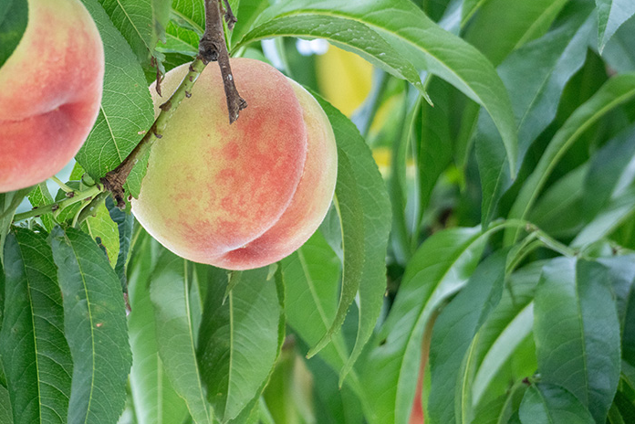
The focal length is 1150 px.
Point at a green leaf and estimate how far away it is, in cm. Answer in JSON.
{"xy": [358, 231], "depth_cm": 45.0}
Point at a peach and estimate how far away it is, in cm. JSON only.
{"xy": [38, 91], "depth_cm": 34.5}
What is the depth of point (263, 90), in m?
0.414
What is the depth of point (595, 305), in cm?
55.2
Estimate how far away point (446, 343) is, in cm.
55.6
